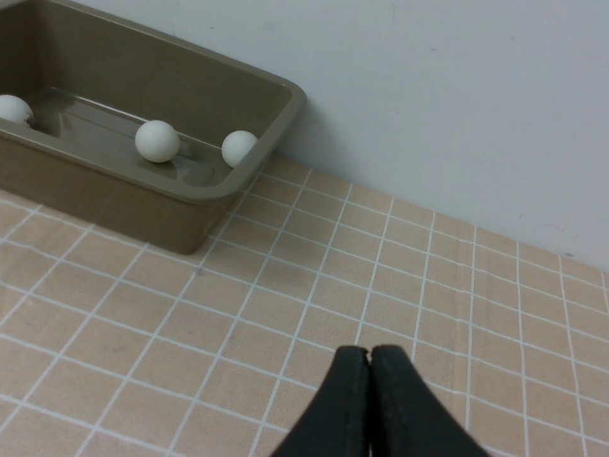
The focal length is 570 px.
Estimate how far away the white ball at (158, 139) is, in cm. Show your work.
True size ~ 4.0 cm
Edge pixels: (142, 156), (172, 126)
Apparent size = sqrt((172 - 142)**2 + (156 - 126)**2) = 42 px
Distance = focal length * true size / apparent size = 570 * 4.0 / 42 = 54.3 cm
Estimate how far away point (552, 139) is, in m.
0.565
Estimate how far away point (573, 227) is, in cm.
61.9
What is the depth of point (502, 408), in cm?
45.7
